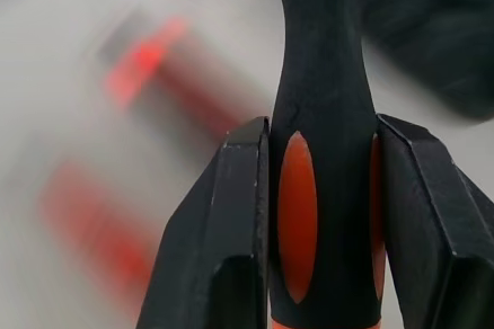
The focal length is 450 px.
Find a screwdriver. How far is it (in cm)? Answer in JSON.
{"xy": [326, 236], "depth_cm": 7.9}
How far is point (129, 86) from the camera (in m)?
0.201
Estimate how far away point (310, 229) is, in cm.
7.9
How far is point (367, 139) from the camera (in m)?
0.084
